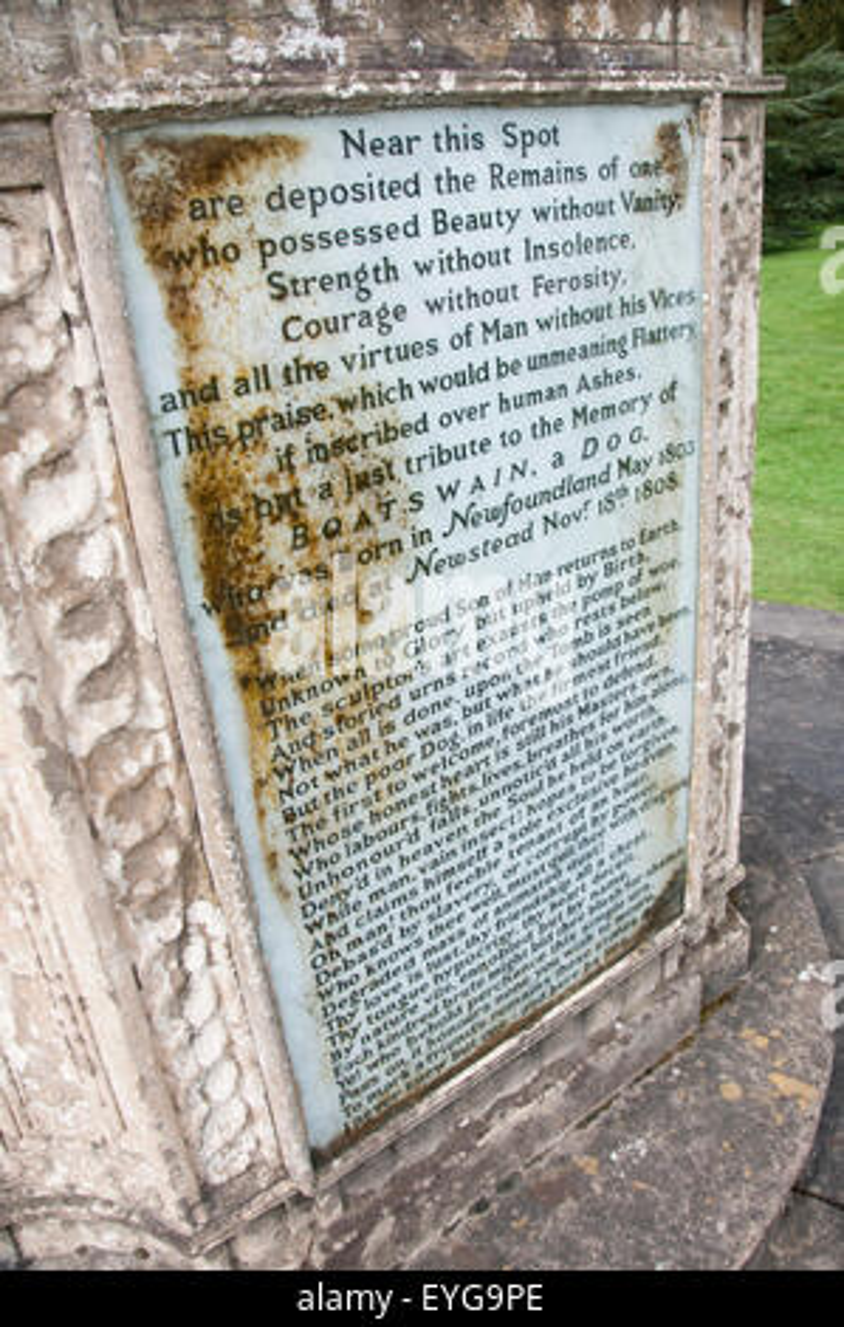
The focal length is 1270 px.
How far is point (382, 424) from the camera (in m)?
1.31
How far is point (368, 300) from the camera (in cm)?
126.4
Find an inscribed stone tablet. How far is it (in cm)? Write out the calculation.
Location: (433, 546)
Edges: (407, 114), (450, 1071)
Span in the image = √((450 - 407)² + (1071 - 114)²) = 958 px
Real span ≈ 106.0 cm
Distance = focal length × real span / span in the image = 1270 × 106.0 / 958 = 140.5 cm
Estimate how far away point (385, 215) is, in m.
1.25
